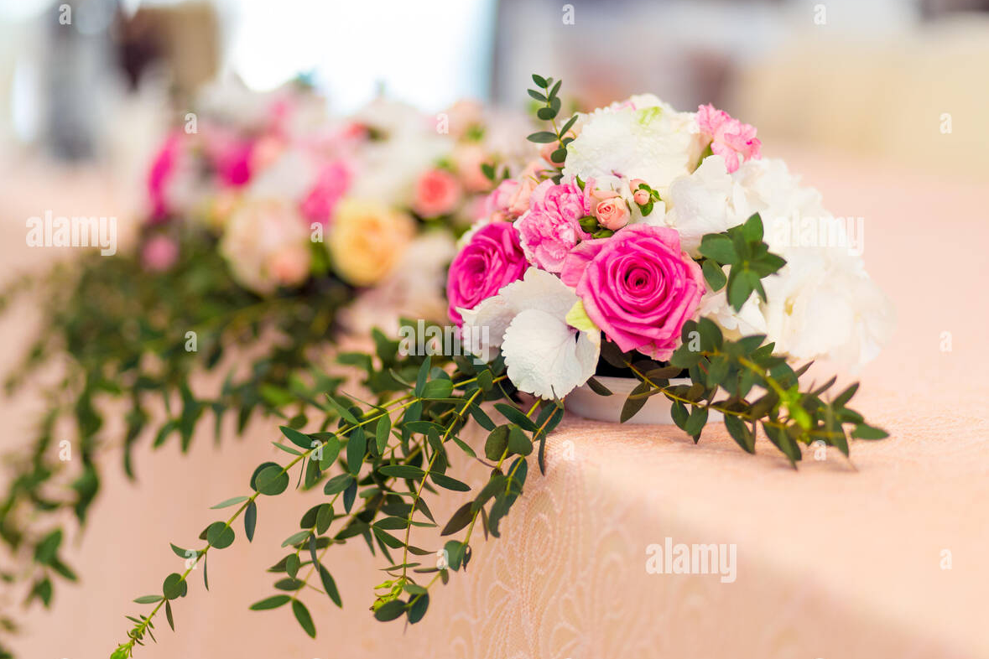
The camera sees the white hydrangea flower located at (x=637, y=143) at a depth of 0.70 m.
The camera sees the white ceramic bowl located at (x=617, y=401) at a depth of 0.72 m.
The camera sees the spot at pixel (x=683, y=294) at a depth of 0.66 m.
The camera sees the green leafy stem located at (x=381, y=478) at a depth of 0.71 m.
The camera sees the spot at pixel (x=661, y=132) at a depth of 0.70 m.
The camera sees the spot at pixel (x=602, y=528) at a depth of 0.67 m.
